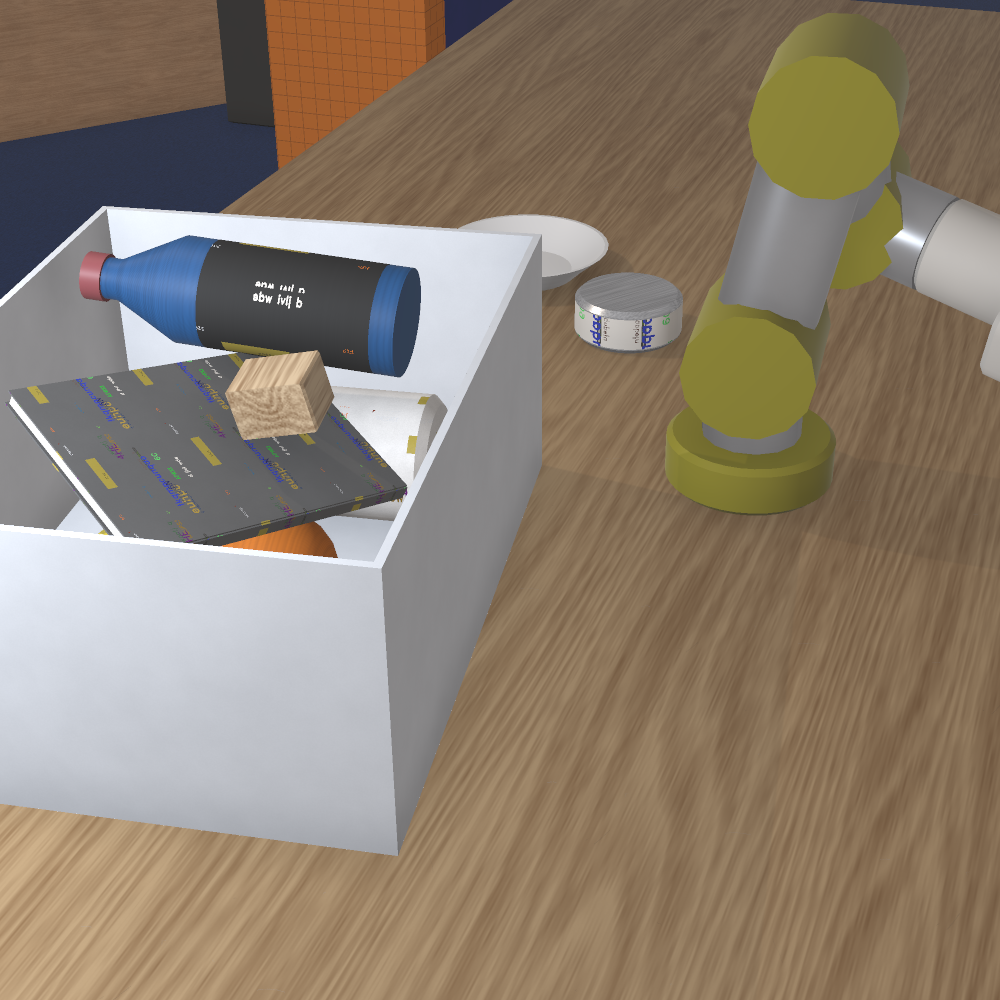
[INFO] depth to the block near [280, 395]: 0.97 meters
[INFO] farthest of the spot at [695, 704] and the can near [628, 312]: the can near [628, 312]
[INFO] the bottle near [267, 300] distance from lens: 1.02 meters
[INFO] the spot at [494, 23] rearward offset from the book near [195, 456]: 1.19 meters
[INFO] nearest pick (the spot at [569, 101], the spot at [835, 381]): the spot at [835, 381]
[INFO] the spot at [370, 206] distance from lens: 1.62 meters
[INFO] depth of the spot at [834, 765]: 0.91 meters
